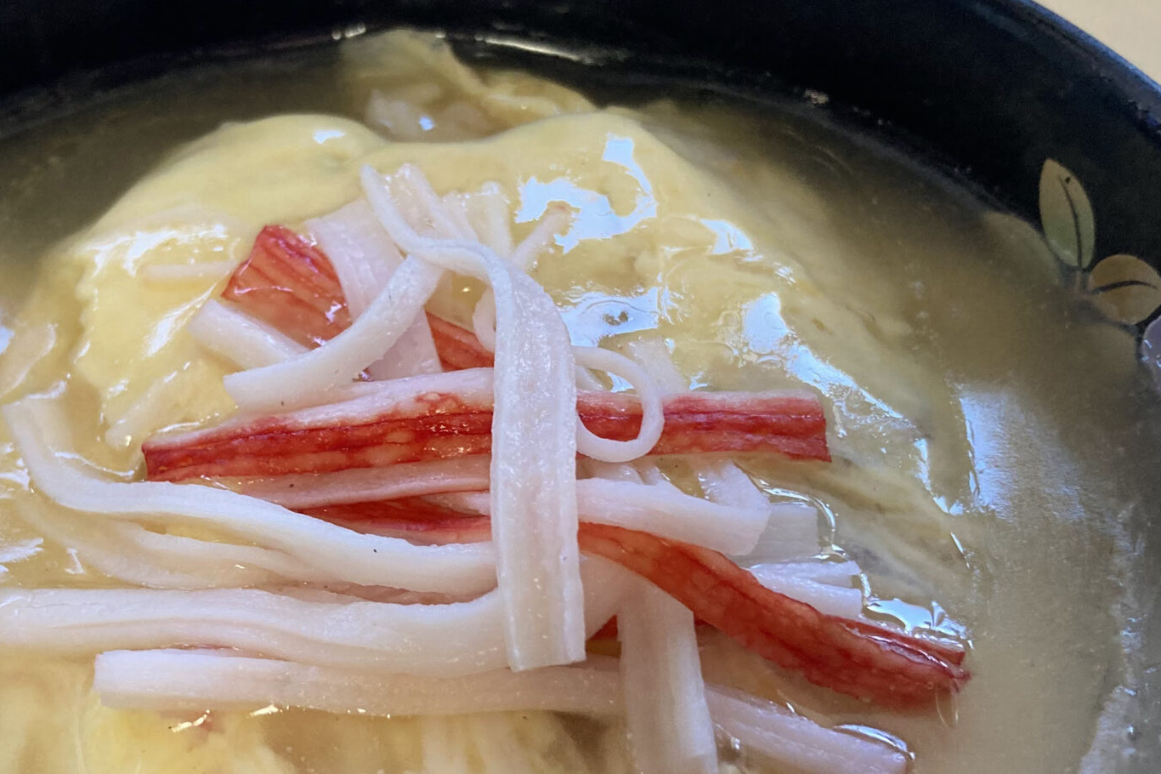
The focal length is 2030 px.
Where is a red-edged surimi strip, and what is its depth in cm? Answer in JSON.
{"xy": [471, 434], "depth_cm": 17.4}
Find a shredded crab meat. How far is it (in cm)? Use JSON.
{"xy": [552, 689], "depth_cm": 16.9}
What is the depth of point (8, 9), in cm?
21.4
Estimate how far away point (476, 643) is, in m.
0.17
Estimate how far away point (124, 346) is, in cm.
19.5
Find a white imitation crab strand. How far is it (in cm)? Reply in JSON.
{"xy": [514, 428], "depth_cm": 16.8}
